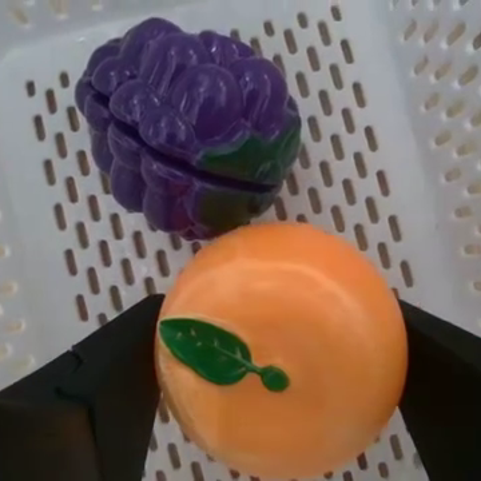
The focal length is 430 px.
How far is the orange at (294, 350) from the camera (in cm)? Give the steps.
True span ~ 4.7 cm
Edges: (156, 350), (405, 350)
Span in pixels = 405 - 156 = 249 px
Distance = focal length * true span / span in pixels = 430 * 4.7 / 249 = 8.1 cm
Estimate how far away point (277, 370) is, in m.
0.08
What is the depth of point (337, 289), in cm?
7.7
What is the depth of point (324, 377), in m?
0.08
